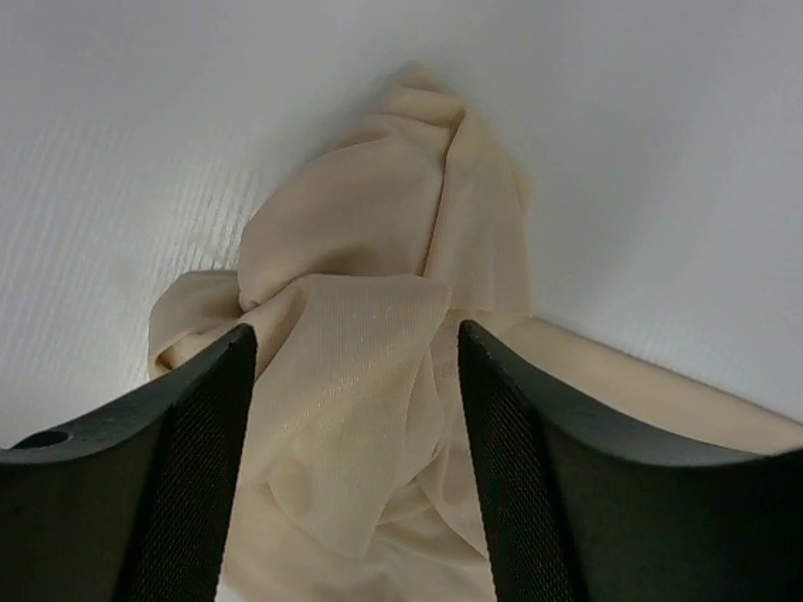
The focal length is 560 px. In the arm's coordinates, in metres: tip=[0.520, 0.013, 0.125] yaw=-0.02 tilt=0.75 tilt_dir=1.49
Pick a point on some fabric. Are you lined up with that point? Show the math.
Fabric: at (388, 244)
Where the gripper would land if lowered vertically: (344, 297)
Offset right in the image ≈ 0.019 m
Offset up in the image ≈ 0.017 m
Image right, in the arm's axes = (cos(yaw), sin(yaw)) = (cos(-0.02), sin(-0.02)) = (1.000, -0.020)
Image up, in the arm's axes = (-sin(yaw), cos(yaw)) = (0.020, 1.000)
Move = offset right × image right + offset up × image up = 0.019 × (1.000, -0.020) + 0.017 × (0.020, 1.000) = (0.019, 0.017) m
New position = tip + move = (0.520, 0.013) + (0.019, 0.017) = (0.539, 0.030) m
Distance to move = √(0.019² + 0.017²) = 0.025 m
Lined up (within 0.02 m)? 0.025 ≥ 0.02, so no
